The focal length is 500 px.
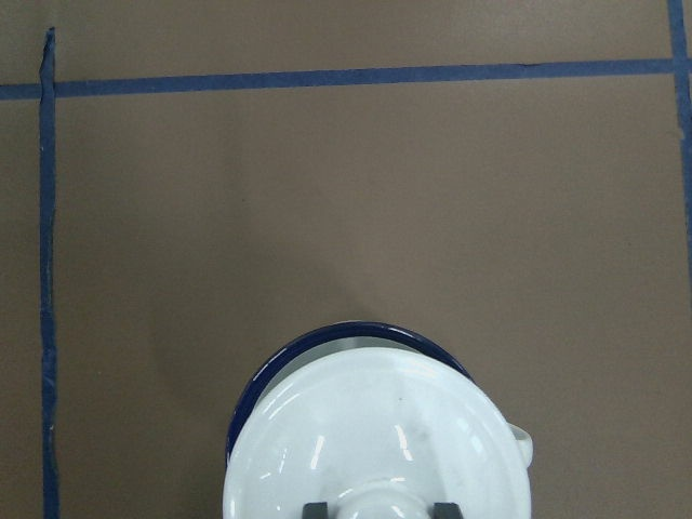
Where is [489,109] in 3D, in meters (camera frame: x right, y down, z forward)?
(0.089, -0.096, 0.315)

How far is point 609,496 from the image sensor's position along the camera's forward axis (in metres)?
0.30

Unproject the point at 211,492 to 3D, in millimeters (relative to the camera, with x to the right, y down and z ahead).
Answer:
(-82, 140, 305)

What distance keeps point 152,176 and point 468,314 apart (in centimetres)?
21.3

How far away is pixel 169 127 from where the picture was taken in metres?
0.31

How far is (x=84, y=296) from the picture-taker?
0.31 metres

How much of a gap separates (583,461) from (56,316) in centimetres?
33.5

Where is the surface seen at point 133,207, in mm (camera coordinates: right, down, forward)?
(-132, -34, 312)

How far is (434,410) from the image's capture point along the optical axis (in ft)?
0.60

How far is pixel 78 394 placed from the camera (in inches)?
12.09

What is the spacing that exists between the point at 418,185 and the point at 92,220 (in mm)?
204

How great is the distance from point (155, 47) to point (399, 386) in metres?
0.27

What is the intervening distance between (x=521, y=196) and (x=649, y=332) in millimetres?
115

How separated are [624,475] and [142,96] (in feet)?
1.24

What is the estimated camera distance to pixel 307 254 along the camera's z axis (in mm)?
311

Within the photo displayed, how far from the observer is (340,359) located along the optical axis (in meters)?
0.18

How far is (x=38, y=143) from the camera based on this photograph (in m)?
0.31

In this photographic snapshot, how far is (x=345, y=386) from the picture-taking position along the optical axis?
18.4cm
